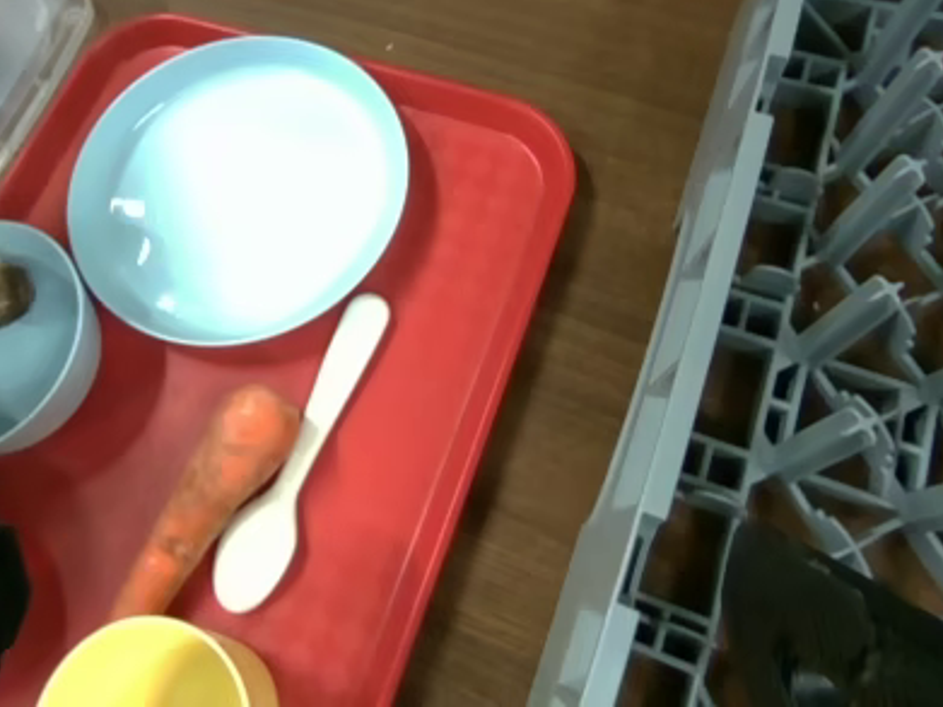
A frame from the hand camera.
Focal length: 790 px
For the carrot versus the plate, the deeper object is the plate.
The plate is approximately 182 mm in width.
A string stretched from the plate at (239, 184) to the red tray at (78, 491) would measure 176 mm.
